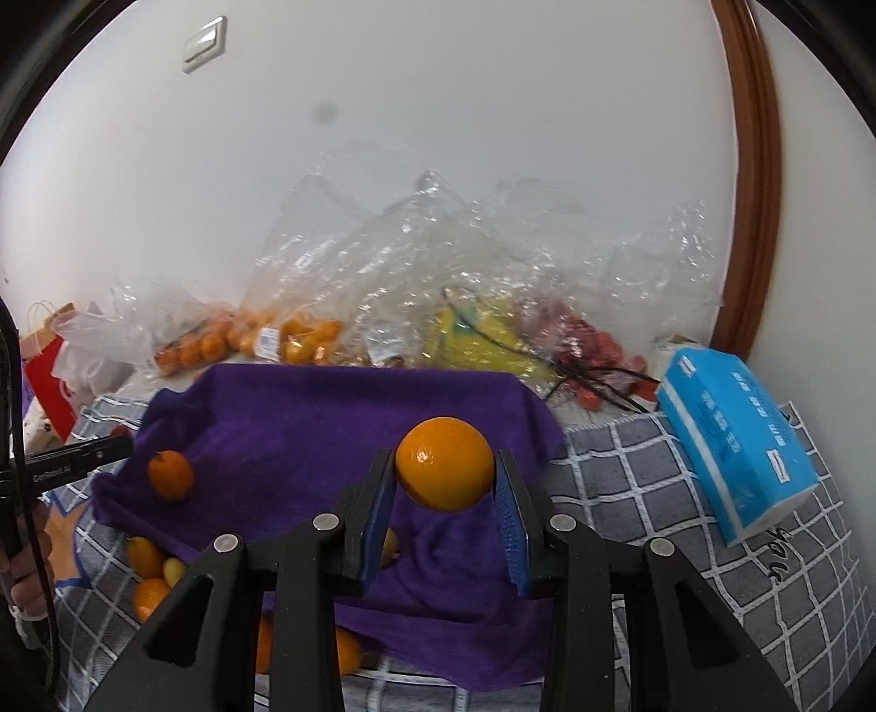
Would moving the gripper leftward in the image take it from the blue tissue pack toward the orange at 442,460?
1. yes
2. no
1.

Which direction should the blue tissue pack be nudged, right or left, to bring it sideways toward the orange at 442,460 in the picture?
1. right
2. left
2.

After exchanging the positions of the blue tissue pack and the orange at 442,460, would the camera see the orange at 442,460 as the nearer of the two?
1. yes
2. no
2.

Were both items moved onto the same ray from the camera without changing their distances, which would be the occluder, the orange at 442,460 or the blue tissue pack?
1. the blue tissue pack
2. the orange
2.

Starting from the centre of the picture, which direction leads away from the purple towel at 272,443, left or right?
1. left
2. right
2.

